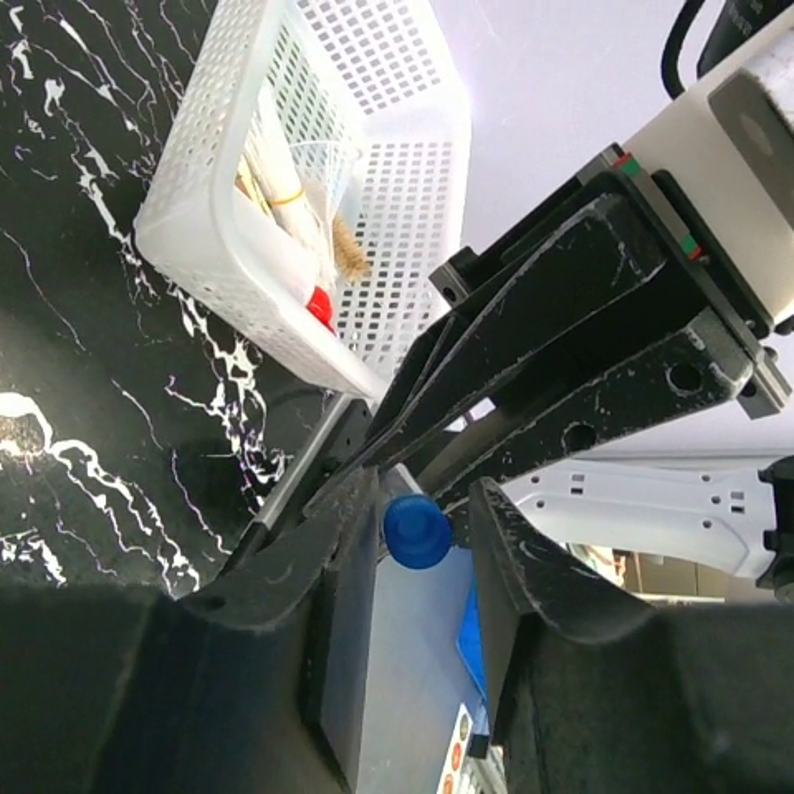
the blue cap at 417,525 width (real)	13 mm.
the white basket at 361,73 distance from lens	578 mm.
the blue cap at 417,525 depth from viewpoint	126 mm.
